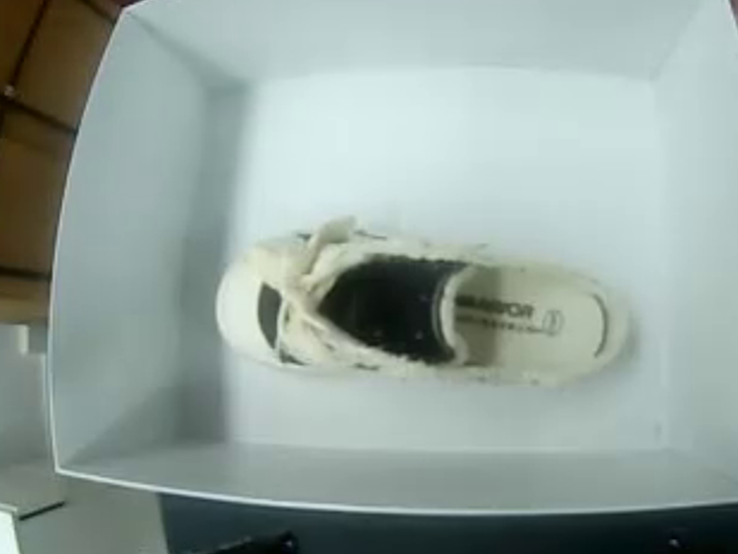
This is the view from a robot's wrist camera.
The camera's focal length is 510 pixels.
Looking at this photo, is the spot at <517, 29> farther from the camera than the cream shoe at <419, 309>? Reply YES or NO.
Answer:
YES
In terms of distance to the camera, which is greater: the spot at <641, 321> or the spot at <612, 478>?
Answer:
The spot at <641, 321> is further away.
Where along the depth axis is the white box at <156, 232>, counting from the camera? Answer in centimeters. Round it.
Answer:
About 36 centimetres.
